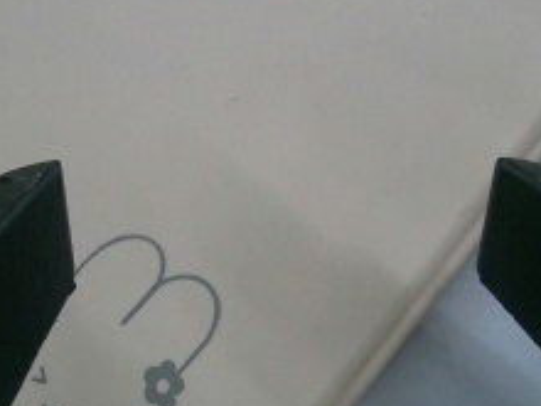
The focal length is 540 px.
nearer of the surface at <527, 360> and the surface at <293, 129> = surface at <527, 360>
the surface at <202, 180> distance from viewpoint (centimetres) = 16.3
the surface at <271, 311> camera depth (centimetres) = 13.9
